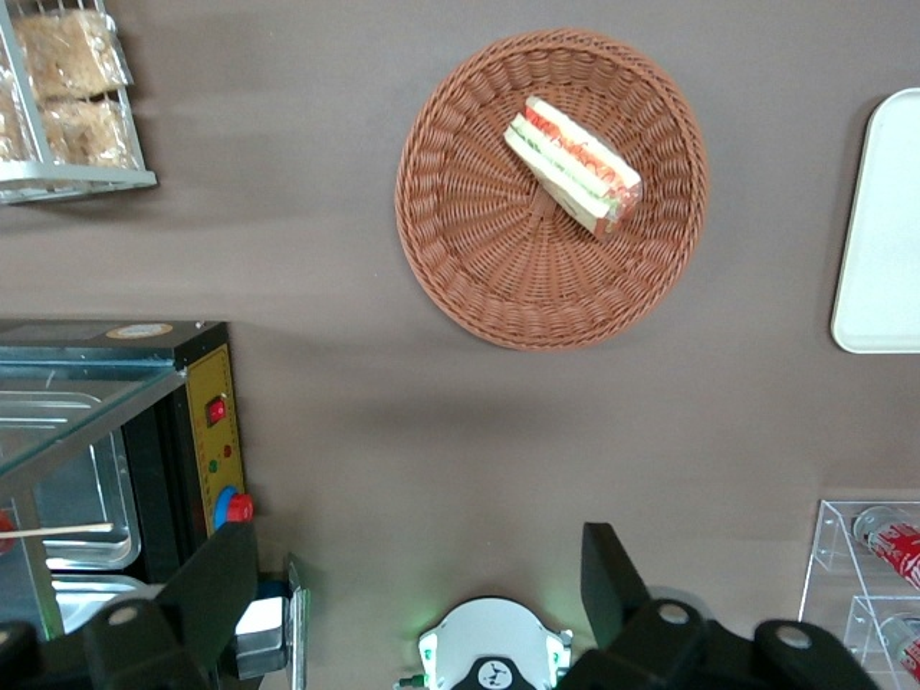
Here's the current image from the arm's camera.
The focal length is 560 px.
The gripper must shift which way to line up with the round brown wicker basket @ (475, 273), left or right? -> right
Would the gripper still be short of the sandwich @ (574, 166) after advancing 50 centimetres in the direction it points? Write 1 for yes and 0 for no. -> 0
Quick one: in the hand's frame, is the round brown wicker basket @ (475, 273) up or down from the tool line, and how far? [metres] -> up by 0.063 metres
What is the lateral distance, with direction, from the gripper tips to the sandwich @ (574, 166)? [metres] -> right by 0.108 metres
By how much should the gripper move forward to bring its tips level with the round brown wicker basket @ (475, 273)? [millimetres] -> about 441 millimetres
